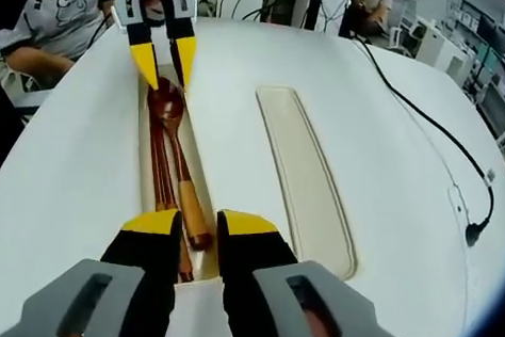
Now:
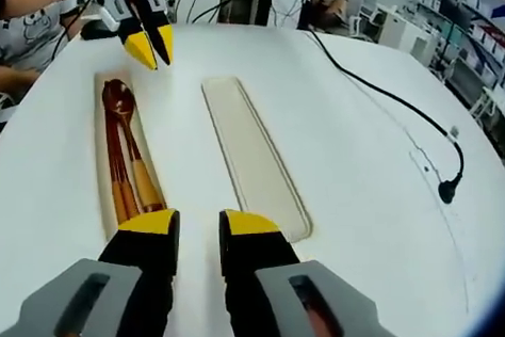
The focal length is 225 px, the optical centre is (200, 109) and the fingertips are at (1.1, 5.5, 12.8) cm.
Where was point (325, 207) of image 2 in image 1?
[371, 238]
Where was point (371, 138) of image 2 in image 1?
[415, 168]
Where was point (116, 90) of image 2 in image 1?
[163, 90]
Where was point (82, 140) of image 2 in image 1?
[117, 142]
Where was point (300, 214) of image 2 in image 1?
[348, 249]
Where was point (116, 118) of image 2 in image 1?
[162, 126]
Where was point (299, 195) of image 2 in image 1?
[348, 225]
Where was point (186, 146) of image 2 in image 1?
[241, 164]
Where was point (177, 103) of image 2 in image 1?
[230, 110]
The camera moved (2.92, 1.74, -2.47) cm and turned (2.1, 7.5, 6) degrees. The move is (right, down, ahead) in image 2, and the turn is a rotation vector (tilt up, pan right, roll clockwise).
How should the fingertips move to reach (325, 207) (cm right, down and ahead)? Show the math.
In image 1: (371, 238)
Lens distortion: too large to triangulate
Depth by eye ≈ 17.0 cm
Right of the camera ≈ 11.5 cm
Down from the camera ≈ 9.0 cm
From the fingertips = (right, down, depth) - fingertips = (11.5, 9.0, 17.0) - (1.1, 5.5, 12.8) = (10.4, 3.5, 4.2) cm
Would the fingertips close on that exact spot? no
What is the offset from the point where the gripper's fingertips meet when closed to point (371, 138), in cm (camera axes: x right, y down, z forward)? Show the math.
In image 1: (415, 168)
Lens distortion: too large to triangulate
Depth by eye ≈ 24.2 cm
Right of the camera ≈ 23.4 cm
Down from the camera ≈ 3.9 cm
From the fingertips = (right, down, depth) - fingertips = (23.4, 3.9, 24.2) - (1.1, 5.5, 12.8) = (22.3, -1.6, 11.4) cm
Would the fingertips close on that exact spot? no
